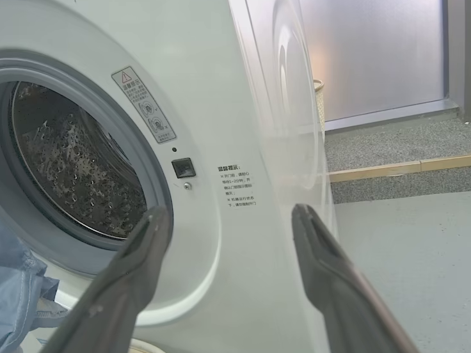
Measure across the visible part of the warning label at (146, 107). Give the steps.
Physical size ≈ 7.8 cm
Edges: (121, 70), (169, 140)
Size in the image = sqrt((169 - 121)^2 + (140 - 70)^2) = 85 px
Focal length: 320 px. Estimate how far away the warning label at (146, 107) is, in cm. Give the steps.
Distance = focal length * physical size / size in the image = 320 * 7.8 / 85 = 29.4 cm
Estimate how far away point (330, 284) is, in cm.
7.9
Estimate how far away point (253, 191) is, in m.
0.287
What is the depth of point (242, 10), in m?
0.247
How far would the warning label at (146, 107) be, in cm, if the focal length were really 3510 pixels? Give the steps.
Distance = focal length * physical size / size in the image = 3510 * 7.8 / 85 = 322.1 cm
